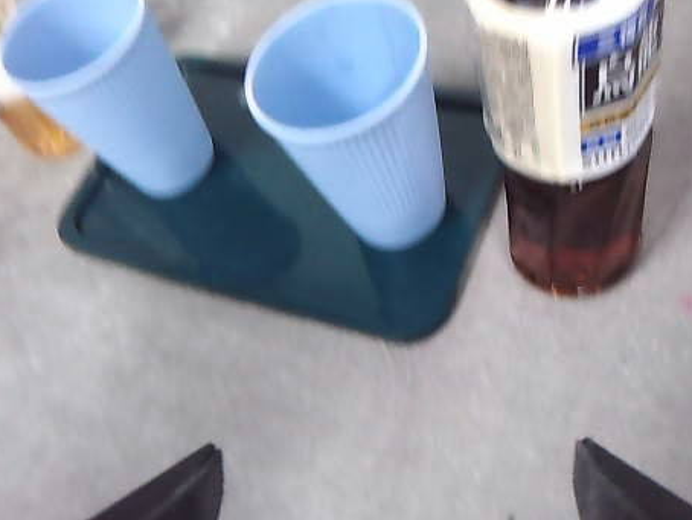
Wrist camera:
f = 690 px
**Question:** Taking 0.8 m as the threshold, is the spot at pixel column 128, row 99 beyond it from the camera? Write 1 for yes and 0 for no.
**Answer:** 0

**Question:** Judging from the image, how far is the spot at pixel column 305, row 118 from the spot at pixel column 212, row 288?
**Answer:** Around 0.117 m

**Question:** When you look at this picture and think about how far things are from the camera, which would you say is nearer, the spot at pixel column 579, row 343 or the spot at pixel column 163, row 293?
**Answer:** The spot at pixel column 579, row 343

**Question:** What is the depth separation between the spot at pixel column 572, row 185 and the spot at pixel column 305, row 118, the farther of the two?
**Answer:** Around 0.069 m

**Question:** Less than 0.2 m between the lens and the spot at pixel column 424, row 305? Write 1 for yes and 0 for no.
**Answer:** 0

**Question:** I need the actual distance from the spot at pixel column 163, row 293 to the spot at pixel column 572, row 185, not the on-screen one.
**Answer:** Around 0.248 m

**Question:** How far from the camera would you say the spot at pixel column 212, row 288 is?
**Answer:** Around 0.399 m

